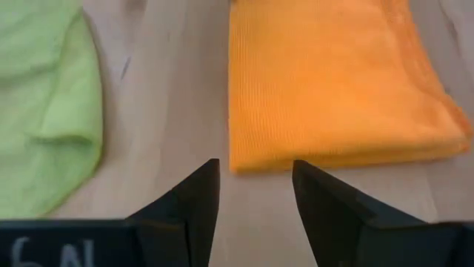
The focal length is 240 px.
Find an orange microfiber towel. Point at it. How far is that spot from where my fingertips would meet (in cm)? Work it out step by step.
Where the fingertips would meet: pixel (260, 175), depth ≈ 10.9 cm
Orange microfiber towel: pixel (341, 104), depth ≈ 16.5 cm
Ahead = object depth − fingertip depth = 16.5 − 10.9 = 5.6 cm
Right of the fingertips ≈ 6.1 cm
Down from the fingertips ≈ -3.9 cm
Straight-line distance = √(ahead² + right² + down²) = √(5.6² + 6.1² + (-3.9)²) = 9.2 cm
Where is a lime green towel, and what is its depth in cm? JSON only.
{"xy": [49, 76], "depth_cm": 22.4}
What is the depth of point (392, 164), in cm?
16.1
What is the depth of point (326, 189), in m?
0.075
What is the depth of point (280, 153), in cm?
15.8
